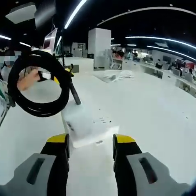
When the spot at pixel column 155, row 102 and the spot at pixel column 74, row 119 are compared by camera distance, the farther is the spot at pixel column 155, row 102.
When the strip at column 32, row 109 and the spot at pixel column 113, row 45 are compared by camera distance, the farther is the spot at pixel column 113, row 45.
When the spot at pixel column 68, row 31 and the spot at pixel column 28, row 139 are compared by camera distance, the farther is the spot at pixel column 68, row 31.
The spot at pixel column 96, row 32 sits 3.60 m from the camera.
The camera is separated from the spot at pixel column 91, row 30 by 3.76 m.
